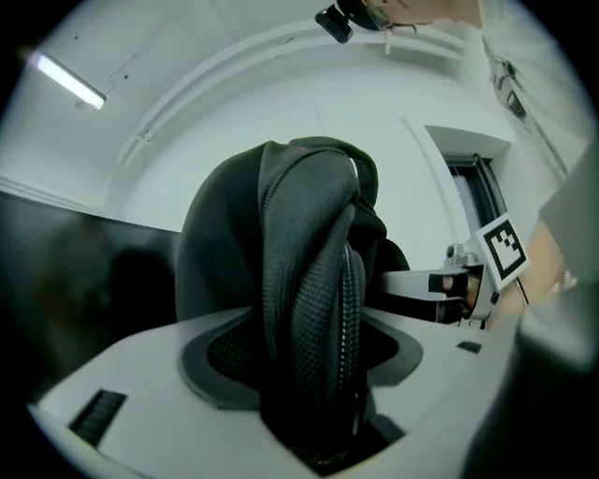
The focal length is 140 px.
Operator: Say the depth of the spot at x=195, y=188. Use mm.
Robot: 863 mm.
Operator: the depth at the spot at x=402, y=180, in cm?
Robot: 56.1 cm.
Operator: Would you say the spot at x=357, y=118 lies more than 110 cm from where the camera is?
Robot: No.
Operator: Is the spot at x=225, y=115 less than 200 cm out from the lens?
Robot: Yes.
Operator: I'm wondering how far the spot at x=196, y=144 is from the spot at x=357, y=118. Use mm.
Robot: 1375 mm.
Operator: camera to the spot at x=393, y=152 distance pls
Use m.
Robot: 0.589 m.
